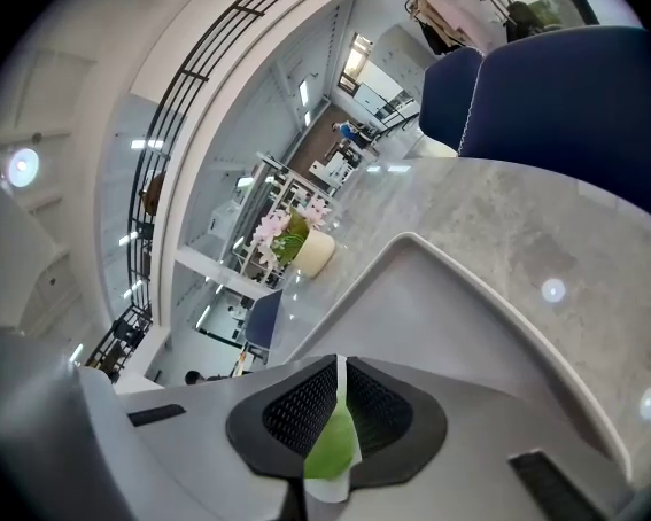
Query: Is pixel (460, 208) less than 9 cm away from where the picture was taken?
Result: No.
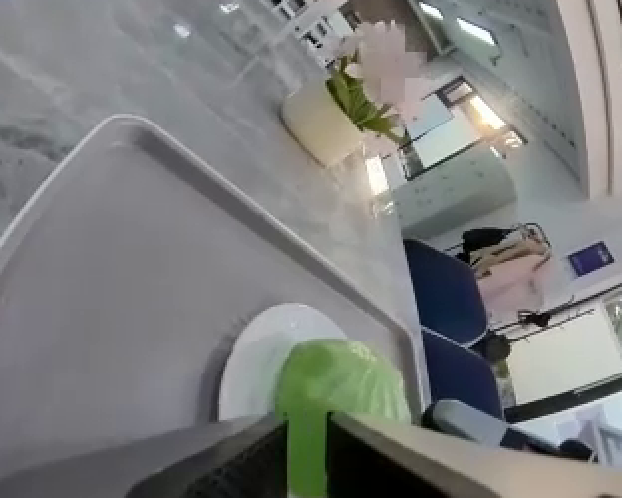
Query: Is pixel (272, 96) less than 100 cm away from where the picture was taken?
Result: Yes.
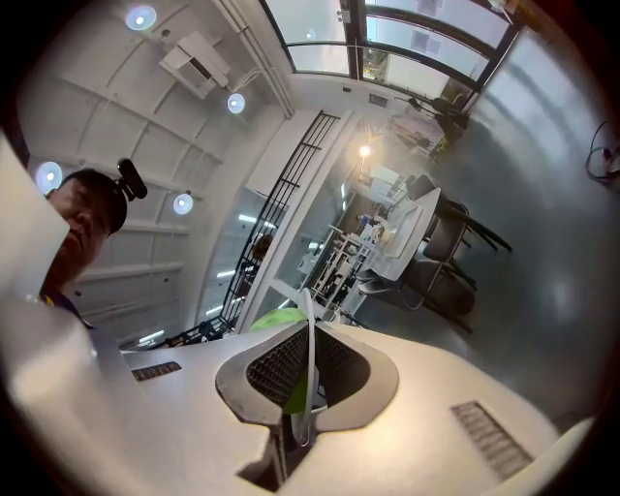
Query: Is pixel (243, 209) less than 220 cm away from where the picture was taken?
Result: No.
